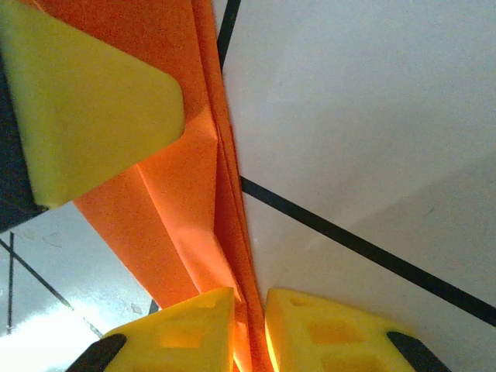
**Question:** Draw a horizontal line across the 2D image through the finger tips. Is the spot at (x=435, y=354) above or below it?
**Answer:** Below

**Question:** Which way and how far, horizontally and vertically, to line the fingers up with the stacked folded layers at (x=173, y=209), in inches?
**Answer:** Left: 1.0 inches, then up: 0.9 inches

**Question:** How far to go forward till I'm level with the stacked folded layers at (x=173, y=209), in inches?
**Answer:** Approximately 0.6 inches

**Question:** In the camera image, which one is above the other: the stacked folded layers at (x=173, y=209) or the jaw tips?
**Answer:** The stacked folded layers at (x=173, y=209)

